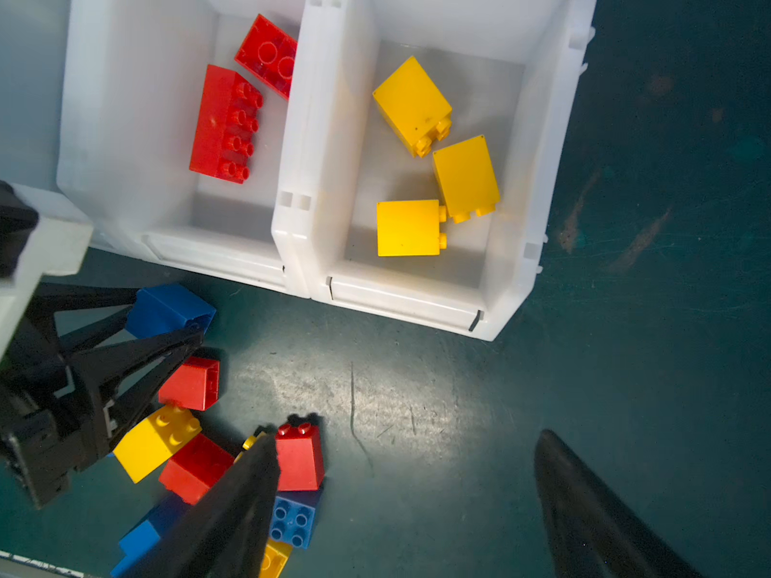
### Which way would a fan aimed from the blue lego near <169, 308> at the yellow brick near <465, 175> push the air, left or right as seen by the camera?
Right

### Which one, the blue lego near <169, 308> or the yellow brick near <465, 175>, is not the leftmost of the two?
The yellow brick

### Treated as a south-up map, would the yellow lego near <414, 107> lie to the north of the blue lego near <169, 308>?
No

### If y increases upward from the bottom of the image, is the y of the blue lego near <169, 308> minus the y of the yellow lego near <414, 107> negative or positive?
Negative

